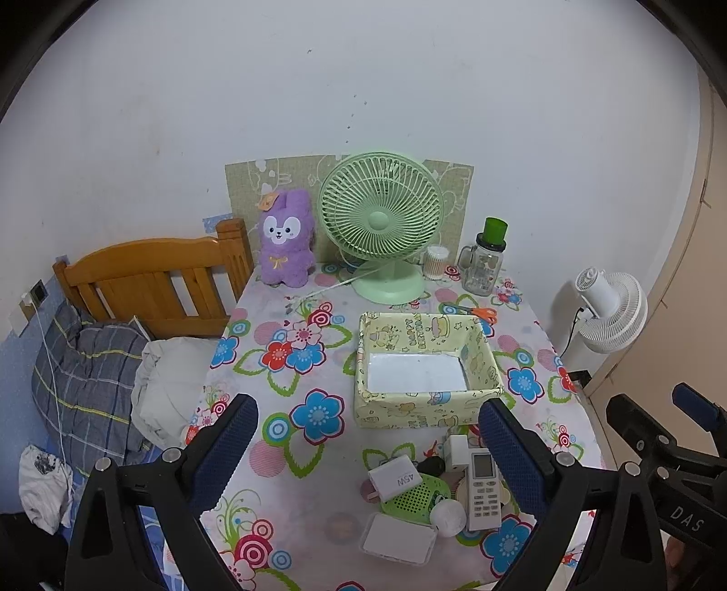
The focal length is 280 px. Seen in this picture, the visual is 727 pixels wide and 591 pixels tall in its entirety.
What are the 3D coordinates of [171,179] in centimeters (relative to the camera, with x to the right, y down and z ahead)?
(-51.0, -36.3, 53.1)

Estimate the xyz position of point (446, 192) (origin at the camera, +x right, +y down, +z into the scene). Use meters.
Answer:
(0.198, -0.310, 0.621)

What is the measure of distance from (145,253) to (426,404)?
0.850m

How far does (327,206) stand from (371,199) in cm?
8.3

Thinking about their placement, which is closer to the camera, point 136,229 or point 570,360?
point 136,229

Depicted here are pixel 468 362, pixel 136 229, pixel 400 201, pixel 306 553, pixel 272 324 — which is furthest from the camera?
pixel 136 229

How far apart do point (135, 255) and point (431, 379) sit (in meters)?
0.887

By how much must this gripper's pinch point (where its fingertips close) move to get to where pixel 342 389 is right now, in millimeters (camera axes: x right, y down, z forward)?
(-40, 83, 320)

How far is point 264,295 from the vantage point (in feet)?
2.056

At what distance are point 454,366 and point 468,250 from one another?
299 millimetres

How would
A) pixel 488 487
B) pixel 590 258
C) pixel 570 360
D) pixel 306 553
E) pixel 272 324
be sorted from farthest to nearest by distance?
pixel 570 360
pixel 590 258
pixel 272 324
pixel 488 487
pixel 306 553

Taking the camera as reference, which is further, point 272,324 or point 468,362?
point 272,324

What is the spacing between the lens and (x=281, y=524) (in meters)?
0.280

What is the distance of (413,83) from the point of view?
43.9cm

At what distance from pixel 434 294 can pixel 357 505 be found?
0.483 meters

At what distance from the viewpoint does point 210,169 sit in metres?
0.536

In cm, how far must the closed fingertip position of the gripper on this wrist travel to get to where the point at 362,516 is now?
27.9

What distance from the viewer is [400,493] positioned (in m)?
0.301

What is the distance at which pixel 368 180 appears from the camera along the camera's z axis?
403 mm

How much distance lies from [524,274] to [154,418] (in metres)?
1.083

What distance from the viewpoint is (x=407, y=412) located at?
352 millimetres

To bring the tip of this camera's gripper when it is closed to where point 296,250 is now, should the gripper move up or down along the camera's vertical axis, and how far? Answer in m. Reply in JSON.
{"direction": "up", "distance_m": 0.187}

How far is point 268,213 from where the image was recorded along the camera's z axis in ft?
1.922

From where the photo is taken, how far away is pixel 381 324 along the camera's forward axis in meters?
0.449

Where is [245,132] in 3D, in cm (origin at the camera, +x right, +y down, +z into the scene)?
(-27.8, -42.4, 49.0)

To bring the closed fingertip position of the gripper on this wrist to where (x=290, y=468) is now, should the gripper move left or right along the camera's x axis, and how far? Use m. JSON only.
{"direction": "left", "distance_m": 0.108}

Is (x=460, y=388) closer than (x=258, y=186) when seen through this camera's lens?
Yes
